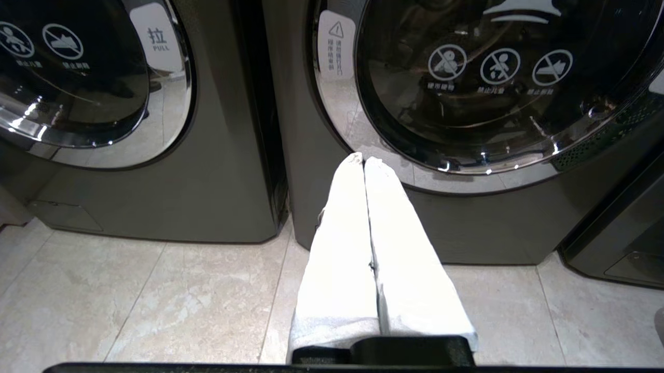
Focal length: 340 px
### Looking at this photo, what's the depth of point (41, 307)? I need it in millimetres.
Maybe 830 millimetres.

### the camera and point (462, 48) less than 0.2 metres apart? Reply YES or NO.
NO

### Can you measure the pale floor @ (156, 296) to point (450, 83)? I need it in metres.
It's about 0.814 metres.

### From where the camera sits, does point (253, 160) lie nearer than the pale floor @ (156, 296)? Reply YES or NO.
YES

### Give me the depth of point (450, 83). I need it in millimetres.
Somewhere near 511 millimetres.

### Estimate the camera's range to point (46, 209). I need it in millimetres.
Depth: 868 millimetres.

